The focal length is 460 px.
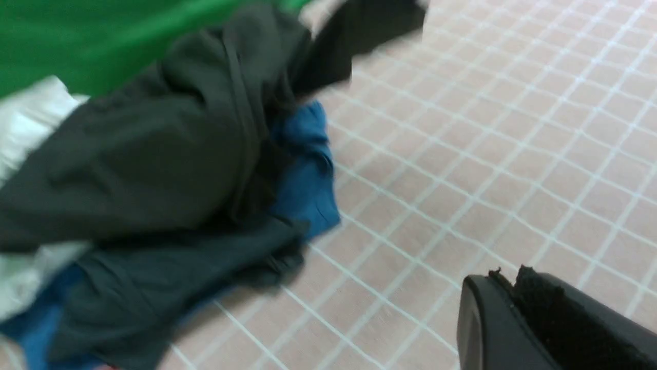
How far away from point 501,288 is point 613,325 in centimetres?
2.2

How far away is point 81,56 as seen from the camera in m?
0.542

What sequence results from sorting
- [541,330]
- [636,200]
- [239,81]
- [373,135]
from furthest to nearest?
[373,135] > [636,200] > [239,81] > [541,330]

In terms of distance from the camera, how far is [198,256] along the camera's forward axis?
37.6 cm

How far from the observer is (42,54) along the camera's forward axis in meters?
0.510

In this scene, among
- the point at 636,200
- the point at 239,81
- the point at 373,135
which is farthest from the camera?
the point at 373,135

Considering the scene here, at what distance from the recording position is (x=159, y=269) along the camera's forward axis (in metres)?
0.367

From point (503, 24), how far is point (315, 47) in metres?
0.389

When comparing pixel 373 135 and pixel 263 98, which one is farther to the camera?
pixel 373 135

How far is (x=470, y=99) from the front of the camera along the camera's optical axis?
54.5cm

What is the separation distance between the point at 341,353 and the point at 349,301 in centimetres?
4.4

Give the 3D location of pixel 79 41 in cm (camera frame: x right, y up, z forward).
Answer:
(-28.7, 17.0, 53.3)

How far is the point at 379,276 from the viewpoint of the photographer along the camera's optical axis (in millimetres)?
403

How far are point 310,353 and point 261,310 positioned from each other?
0.057m

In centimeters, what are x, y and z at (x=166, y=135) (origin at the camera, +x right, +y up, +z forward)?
(-13.6, 4.6, 38.8)

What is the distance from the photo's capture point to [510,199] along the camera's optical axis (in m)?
0.446

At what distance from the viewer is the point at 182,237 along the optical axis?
38.9 centimetres

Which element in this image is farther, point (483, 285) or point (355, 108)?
point (355, 108)

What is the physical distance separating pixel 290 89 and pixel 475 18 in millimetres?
391

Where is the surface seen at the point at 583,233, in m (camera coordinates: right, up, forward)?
(0.225, -0.038, 0.415)

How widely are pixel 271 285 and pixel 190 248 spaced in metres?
0.077

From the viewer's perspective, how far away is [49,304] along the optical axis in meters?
0.396

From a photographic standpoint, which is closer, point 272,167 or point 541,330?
point 541,330
